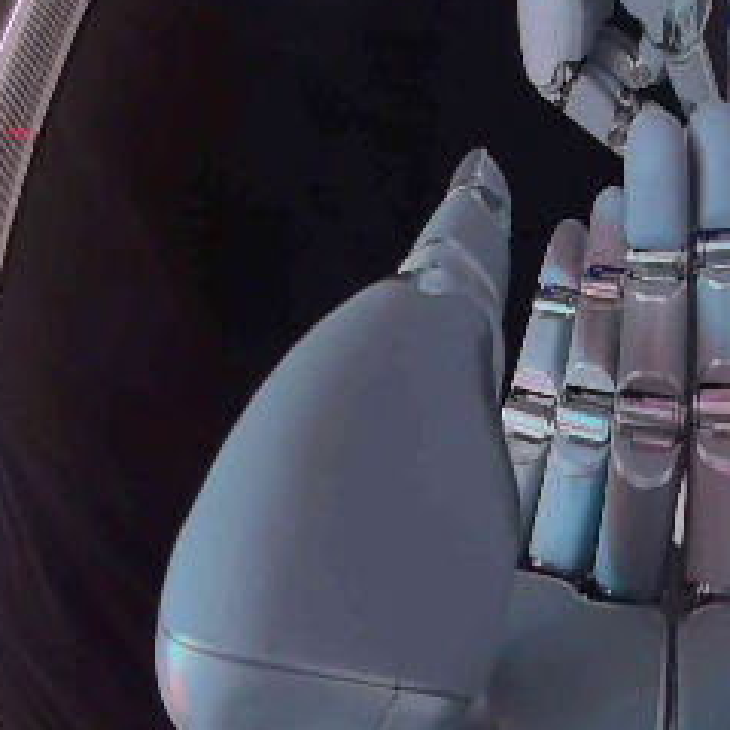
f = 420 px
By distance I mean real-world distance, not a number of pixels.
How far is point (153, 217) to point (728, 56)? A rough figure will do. ~892 mm
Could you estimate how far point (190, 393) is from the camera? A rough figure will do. ~728 mm
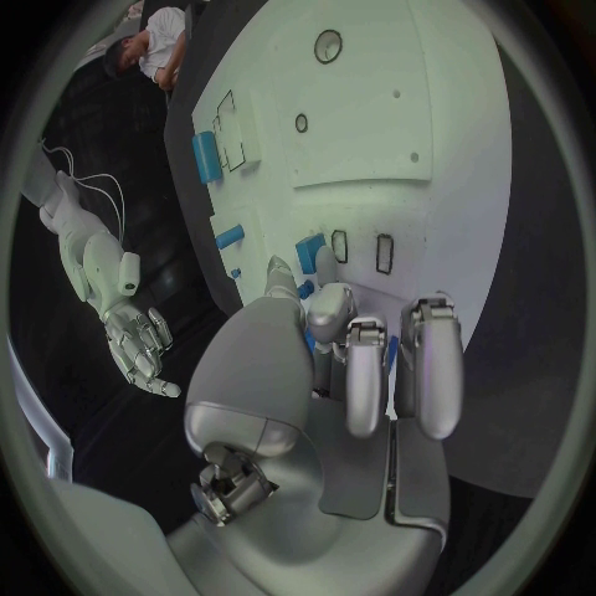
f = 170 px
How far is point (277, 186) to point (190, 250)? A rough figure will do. ~1111 mm
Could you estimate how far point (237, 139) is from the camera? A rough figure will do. ~136 mm
